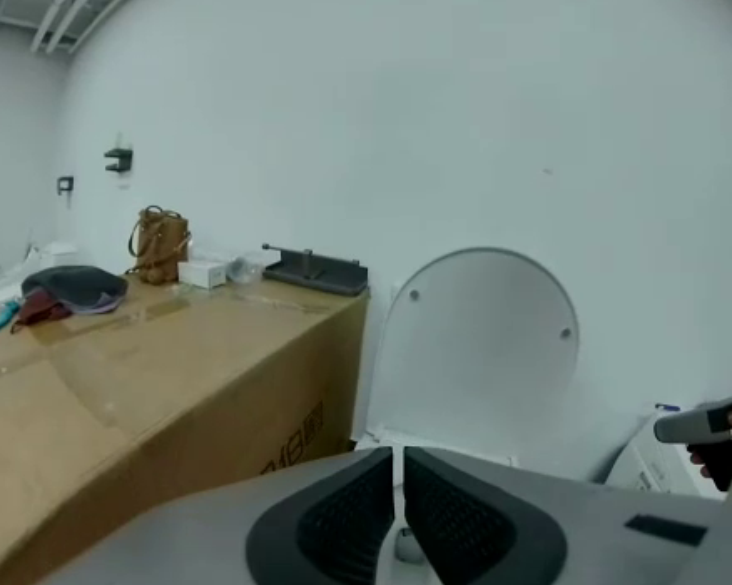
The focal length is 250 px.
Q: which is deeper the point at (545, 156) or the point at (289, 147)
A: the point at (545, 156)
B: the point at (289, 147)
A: B
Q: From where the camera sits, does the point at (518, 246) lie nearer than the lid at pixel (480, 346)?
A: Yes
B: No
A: B
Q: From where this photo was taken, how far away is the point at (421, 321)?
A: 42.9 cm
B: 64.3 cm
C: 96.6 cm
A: A
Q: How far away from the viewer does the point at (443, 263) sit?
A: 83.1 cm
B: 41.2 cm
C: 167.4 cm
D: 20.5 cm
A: B
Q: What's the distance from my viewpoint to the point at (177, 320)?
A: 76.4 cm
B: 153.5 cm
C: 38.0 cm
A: C
